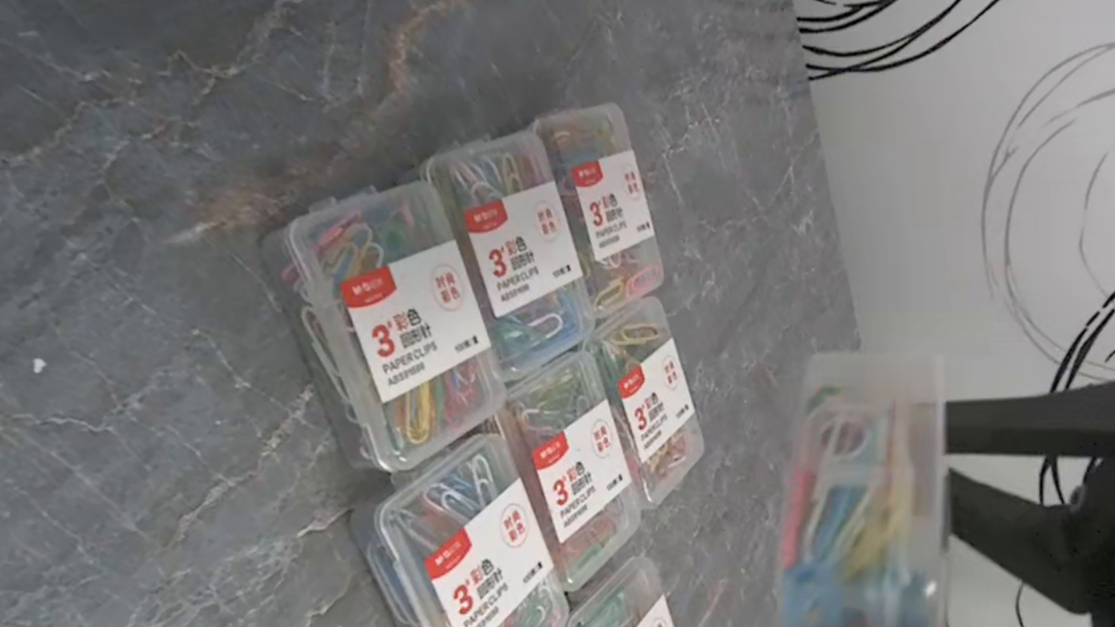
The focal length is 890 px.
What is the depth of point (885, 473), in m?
0.150
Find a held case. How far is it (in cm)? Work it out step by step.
Pixel: (862, 519)
Edge pixels: (780, 558), (946, 560)
Size in pixels = √((946 − 780)² + (560 − 558)²) = 166 px
Actual size ≈ 2.7 cm
Distance from the camera = focal length × actual size / size in pixels = 890 × 2.7 / 166 = 14.5 cm
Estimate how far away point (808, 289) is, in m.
0.547
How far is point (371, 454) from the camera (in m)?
0.255
